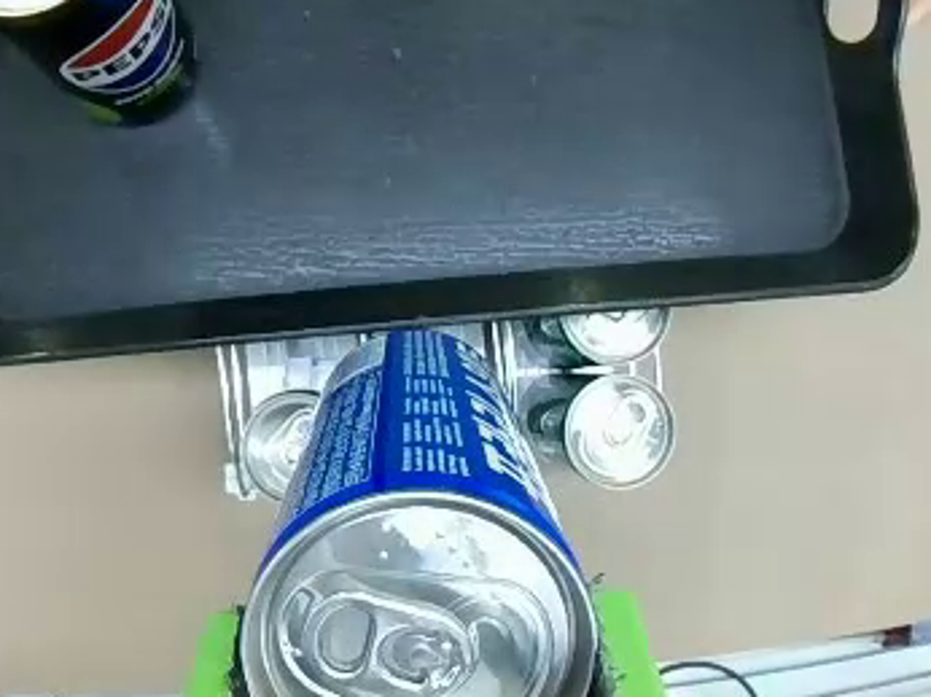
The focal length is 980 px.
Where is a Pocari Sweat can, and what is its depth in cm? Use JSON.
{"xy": [418, 596], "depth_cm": 12.7}
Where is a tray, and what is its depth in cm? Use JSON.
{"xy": [456, 28], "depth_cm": 35.0}
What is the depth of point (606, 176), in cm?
35.0
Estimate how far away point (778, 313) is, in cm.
56.1
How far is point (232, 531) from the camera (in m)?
0.571
